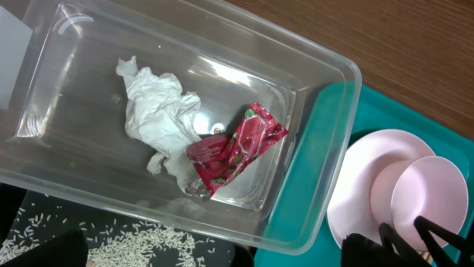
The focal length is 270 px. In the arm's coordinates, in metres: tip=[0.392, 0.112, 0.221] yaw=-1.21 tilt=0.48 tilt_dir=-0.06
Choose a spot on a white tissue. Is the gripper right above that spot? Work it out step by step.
White tissue: at (160, 112)
Spot straight below the gripper: (175, 176)
Error right in the picture ≈ -0.018 m
Error up in the picture ≈ 0.067 m
Picture right, in the arm's axes = (cos(yaw), sin(yaw)) = (cos(-1.21), sin(-1.21)) = (0.353, -0.936)
Picture up, in the arm's axes = (-sin(yaw), cos(yaw)) = (0.936, 0.353)
Move = error right * picture right + error up * picture up = -0.018 * (0.353, -0.936) + 0.067 * (0.936, 0.353) = (0.056, 0.040) m
Target = tip + move = (0.392, 0.112) + (0.056, 0.040) = (0.448, 0.152) m
Distance to move = sqrt(0.056^2 + 0.040^2) = 0.069 m
Lined up (within 0.02 m)? 0.069 >= 0.02, so no
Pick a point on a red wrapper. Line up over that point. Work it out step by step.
Red wrapper: at (223, 153)
Spot straight below the gripper: (175, 176)
Error right in the picture ≈ 0.050 m
Error up in the picture ≈ 0.025 m
Picture right, in the arm's axes = (cos(yaw), sin(yaw)) = (cos(-1.21), sin(-1.21)) = (0.353, -0.936)
Picture up, in the arm's axes = (-sin(yaw), cos(yaw)) = (0.936, 0.353)
Move = error right * picture right + error up * picture up = 0.050 * (0.353, -0.936) + 0.025 * (0.936, 0.353) = (0.041, -0.038) m
Target = tip + move = (0.392, 0.112) + (0.041, -0.038) = (0.433, 0.074) m
Distance to move = sqrt(0.041^2 + (-0.038)^2) = 0.056 m
Lined up already (within 0.02 m)? 0.056 >= 0.02, so no
